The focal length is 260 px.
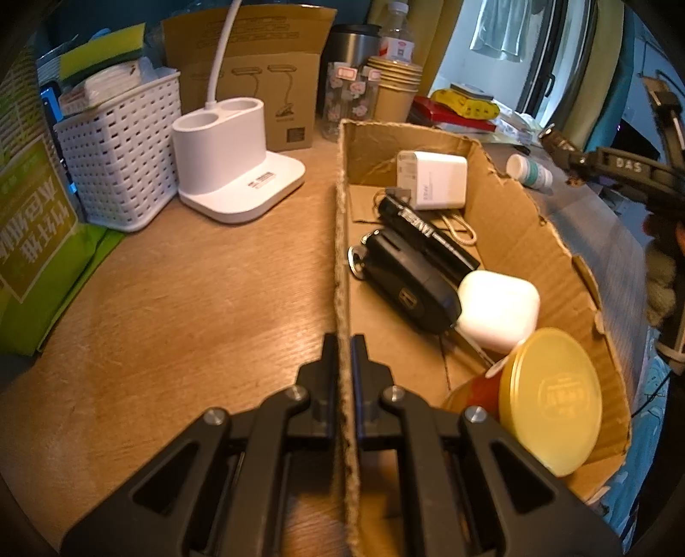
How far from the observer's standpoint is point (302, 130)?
265mm

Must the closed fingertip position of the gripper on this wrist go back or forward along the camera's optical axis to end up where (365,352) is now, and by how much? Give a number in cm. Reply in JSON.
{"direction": "back", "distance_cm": 2.9}

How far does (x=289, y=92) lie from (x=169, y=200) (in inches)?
6.43

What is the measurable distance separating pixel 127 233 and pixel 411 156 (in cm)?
24.5

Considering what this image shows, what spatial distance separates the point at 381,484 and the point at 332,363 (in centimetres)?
6.9

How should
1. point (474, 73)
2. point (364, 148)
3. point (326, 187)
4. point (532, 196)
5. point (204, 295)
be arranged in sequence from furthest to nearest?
point (474, 73) → point (532, 196) → point (326, 187) → point (364, 148) → point (204, 295)

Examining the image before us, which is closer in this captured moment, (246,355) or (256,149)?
(246,355)

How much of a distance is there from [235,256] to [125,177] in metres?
0.112

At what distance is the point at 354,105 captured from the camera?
259 mm

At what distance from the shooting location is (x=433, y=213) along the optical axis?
0.695 feet

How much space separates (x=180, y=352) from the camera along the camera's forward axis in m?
0.122

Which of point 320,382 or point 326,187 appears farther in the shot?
point 326,187

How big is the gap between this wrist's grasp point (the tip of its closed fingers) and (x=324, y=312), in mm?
27

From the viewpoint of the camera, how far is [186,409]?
10.4 cm

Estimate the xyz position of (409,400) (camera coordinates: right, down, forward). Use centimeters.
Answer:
(2.2, 3.9, 7.4)

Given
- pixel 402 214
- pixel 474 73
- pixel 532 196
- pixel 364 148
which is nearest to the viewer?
pixel 402 214

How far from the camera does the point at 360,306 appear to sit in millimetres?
153

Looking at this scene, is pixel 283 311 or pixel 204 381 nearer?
pixel 204 381

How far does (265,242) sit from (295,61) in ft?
0.629

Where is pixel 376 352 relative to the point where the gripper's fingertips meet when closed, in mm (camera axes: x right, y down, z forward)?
(19, 6, 5)

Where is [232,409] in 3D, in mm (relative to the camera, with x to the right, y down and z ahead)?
(-53, 66, 109)

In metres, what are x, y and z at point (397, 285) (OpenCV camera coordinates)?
(0.030, 0.005, 0.138)

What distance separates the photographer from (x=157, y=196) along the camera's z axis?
180 mm

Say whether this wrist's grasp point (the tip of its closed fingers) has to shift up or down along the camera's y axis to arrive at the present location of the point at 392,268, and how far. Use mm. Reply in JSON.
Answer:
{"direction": "up", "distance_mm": 39}

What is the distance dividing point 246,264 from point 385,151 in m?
0.150

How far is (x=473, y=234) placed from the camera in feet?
0.651

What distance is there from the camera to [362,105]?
0.261 metres
